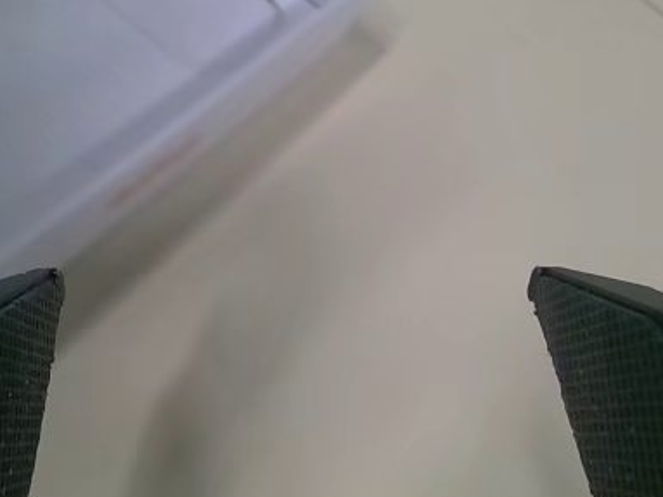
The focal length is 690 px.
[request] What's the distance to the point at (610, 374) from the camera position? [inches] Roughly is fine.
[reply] 3in
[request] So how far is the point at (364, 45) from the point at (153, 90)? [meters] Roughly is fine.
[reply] 0.08m
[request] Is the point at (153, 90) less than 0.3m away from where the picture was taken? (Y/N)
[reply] Y
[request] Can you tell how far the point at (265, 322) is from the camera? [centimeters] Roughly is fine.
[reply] 16cm
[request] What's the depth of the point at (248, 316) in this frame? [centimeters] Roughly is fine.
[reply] 16cm
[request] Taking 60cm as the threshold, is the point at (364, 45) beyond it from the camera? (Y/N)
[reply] N
